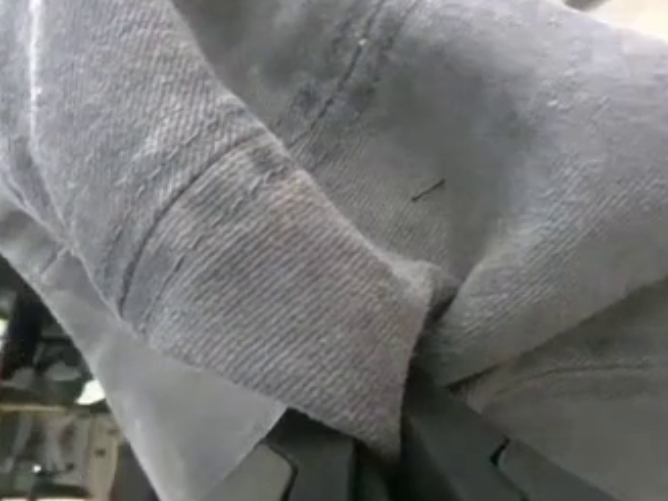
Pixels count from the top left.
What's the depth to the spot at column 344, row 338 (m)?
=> 0.083 meters
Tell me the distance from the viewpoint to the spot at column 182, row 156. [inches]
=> 3.5 inches
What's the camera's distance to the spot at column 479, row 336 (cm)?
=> 10.0 centimeters
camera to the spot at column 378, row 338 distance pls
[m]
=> 0.085 meters
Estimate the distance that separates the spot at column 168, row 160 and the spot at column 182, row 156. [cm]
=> 0.2 centimeters
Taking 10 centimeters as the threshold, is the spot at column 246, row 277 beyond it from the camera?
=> Nope
